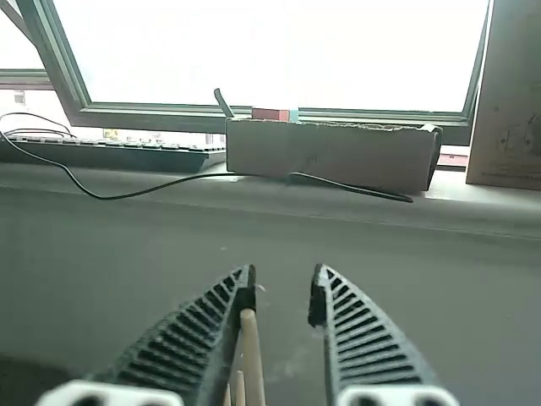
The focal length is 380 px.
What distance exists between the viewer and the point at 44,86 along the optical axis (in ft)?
3.039

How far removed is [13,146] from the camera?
384 mm

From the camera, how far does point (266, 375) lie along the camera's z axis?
421mm

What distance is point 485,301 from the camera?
1.126ft

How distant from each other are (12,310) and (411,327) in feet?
1.612

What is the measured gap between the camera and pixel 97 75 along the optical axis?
2.582ft

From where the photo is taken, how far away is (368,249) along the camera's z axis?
0.356 meters

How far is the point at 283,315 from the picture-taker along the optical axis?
1.303 feet

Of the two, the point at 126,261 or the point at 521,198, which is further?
the point at 126,261

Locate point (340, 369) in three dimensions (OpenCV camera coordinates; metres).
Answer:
(0.013, 0.036, 0.084)

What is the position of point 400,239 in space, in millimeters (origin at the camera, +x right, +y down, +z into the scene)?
(108, 33, 345)

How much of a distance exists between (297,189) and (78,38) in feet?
2.144

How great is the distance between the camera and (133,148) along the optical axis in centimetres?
37.5

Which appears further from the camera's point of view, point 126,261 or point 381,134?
point 126,261

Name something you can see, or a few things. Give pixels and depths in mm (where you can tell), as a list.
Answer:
- cardboard box (330, 152): 321 mm
- window (270, 51)

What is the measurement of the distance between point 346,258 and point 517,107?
0.677ft

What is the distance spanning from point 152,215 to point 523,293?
1.176 feet

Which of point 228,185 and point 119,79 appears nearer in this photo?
point 228,185
